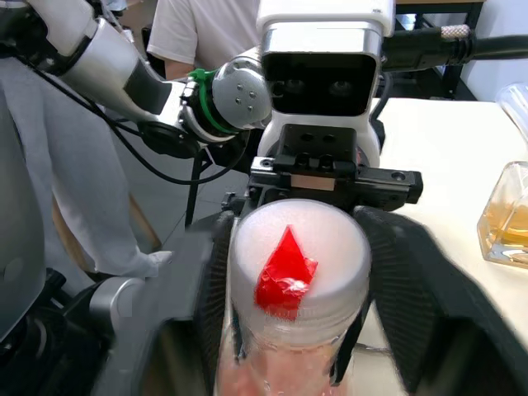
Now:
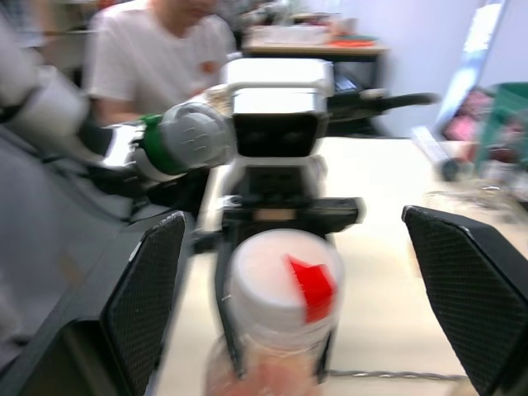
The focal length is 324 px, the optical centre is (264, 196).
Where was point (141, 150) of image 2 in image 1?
[189, 108]
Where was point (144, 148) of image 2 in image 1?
[192, 106]
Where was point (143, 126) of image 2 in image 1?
[191, 83]
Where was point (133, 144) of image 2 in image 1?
[181, 102]
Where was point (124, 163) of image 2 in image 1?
[173, 121]
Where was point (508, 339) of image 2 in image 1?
on the gripper
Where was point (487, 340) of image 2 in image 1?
on the gripper
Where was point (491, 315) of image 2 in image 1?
on the gripper
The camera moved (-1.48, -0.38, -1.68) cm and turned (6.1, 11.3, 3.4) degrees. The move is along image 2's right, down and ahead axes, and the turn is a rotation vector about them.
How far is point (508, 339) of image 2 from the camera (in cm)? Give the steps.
Same point in image 1: it moves with the camera, so can't triangulate
Depth by eye: about 6.1 cm
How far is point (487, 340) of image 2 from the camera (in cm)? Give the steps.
Same point in image 1: it moves with the camera, so can't triangulate
Depth by eye: about 6.6 cm
